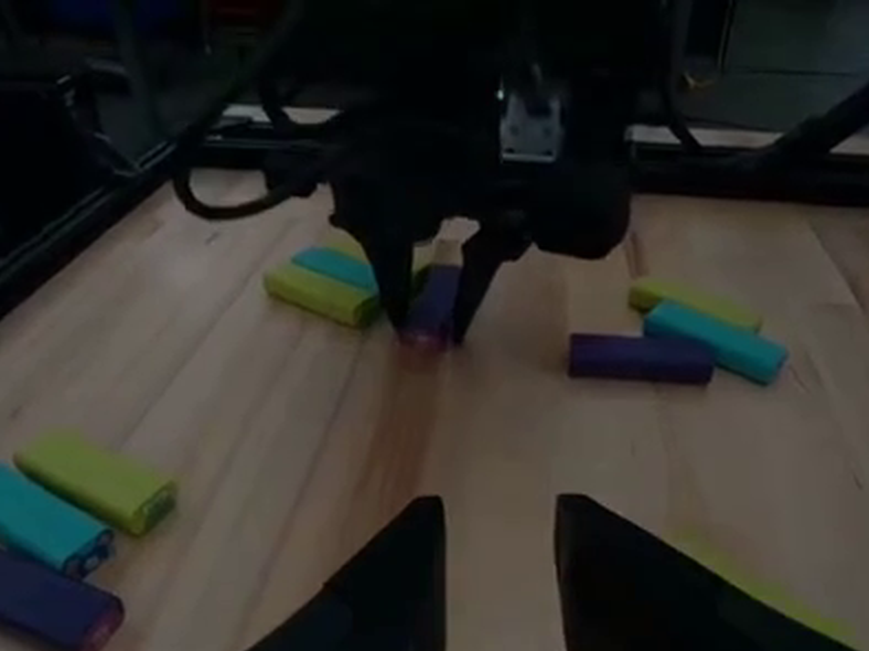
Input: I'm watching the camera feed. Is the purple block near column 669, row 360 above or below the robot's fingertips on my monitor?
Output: above
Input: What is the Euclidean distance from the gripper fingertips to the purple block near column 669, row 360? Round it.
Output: 29 centimeters
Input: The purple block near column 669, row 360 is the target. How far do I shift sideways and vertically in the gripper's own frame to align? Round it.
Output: right 11 centimeters, then down 5 centimeters
